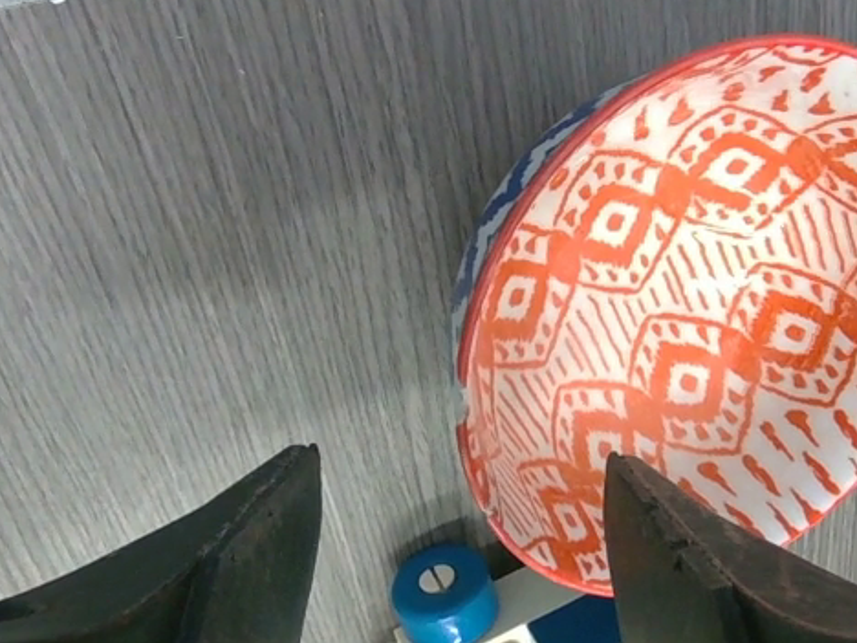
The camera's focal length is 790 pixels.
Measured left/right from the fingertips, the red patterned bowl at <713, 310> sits 6.2 centimetres right.
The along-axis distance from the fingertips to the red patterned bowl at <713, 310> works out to 5.4 centimetres.
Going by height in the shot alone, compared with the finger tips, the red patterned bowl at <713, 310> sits higher.
